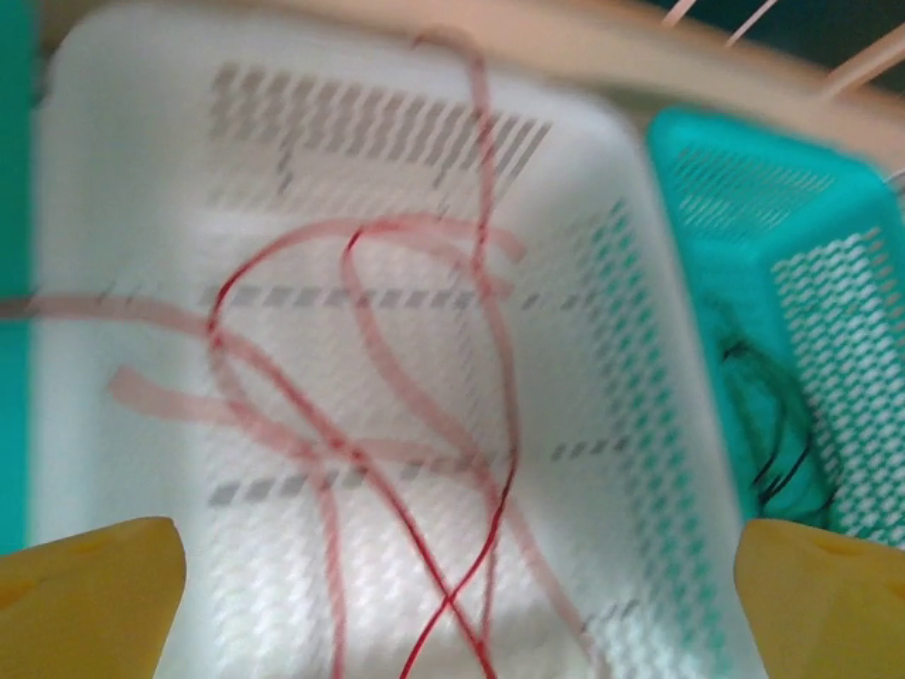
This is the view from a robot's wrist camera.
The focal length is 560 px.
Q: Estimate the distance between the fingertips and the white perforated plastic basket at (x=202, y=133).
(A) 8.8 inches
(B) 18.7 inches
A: A
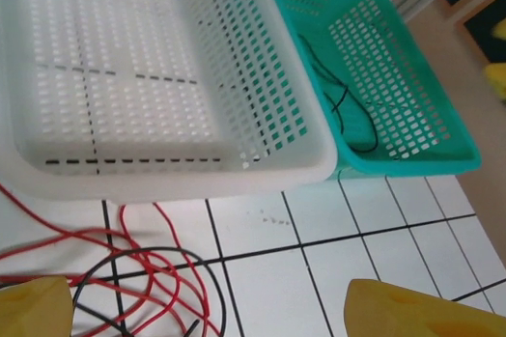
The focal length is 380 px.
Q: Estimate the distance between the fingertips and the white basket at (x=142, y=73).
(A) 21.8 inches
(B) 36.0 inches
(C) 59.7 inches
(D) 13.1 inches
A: D
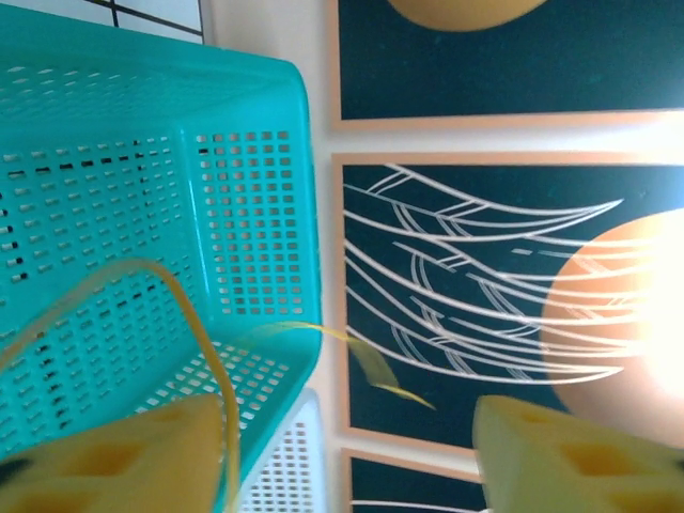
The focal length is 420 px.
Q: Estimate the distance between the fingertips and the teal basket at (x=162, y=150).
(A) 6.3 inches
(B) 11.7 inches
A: B
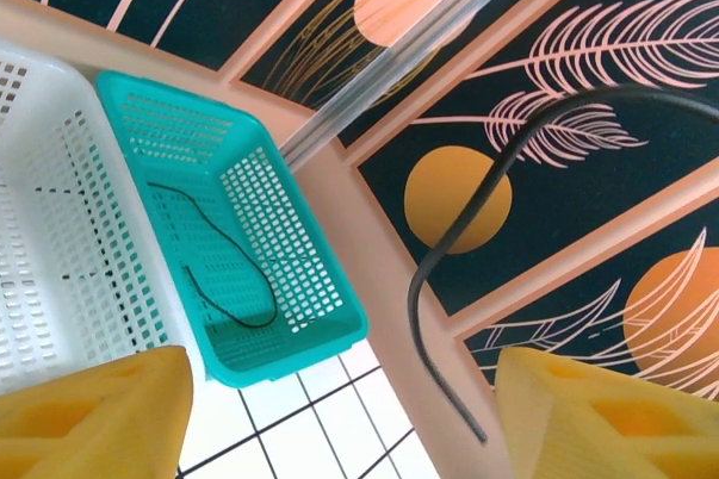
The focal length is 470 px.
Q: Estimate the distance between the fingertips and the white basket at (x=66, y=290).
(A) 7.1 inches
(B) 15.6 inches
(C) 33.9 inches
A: B
